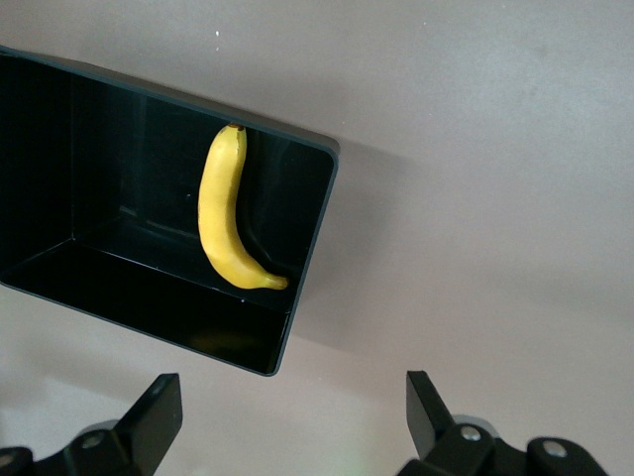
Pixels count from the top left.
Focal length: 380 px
wrist camera vertical offset from the tool axis to the banana at 223,247
Give it in inches.

up by 1

wrist camera vertical offset from the tool axis to the box at 104,148
Give it in inches.

up by 5

Along the approach axis only, how far from the fingertips to the box at 104,148 in inches? Just the number.

11

how much further does the gripper need to advance to be level with the banana at 223,247
Give it in inches. Just the number.

10

To grab the box at 104,148, do I steer left or right?

left

